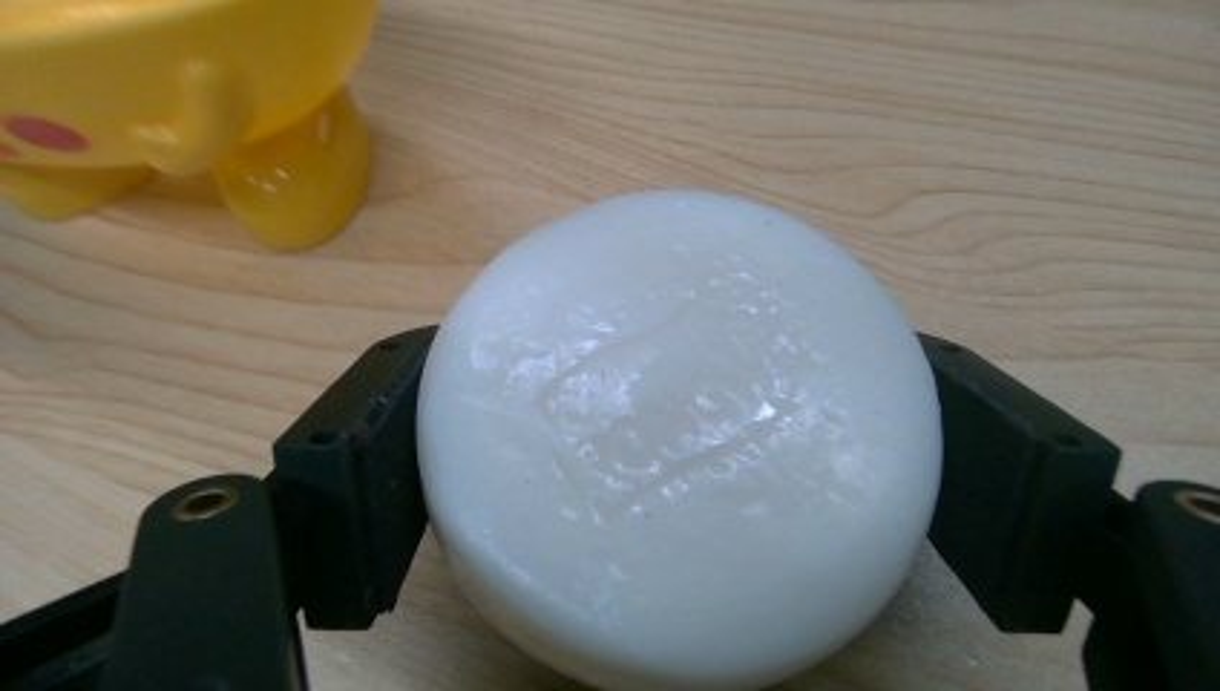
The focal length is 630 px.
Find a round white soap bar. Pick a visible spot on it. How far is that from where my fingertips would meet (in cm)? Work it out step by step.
Where the fingertips would meet: at (658, 381), depth ≈ 11.2 cm
Round white soap bar: at (683, 439), depth ≈ 6.9 cm
Forward = object depth - fingertip depth = 6.9 - 11.2 = -4.3 cm
Right of the fingertips ≈ -0.1 cm
Down from the fingertips ≈ 0.4 cm
Total distance = √(forward² + right² + down²) = √((-4.3)² + (-0.1)² + 0.4²) = 4.3 cm
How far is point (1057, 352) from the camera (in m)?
0.113
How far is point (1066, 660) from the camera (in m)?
0.077
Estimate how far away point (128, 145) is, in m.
0.100
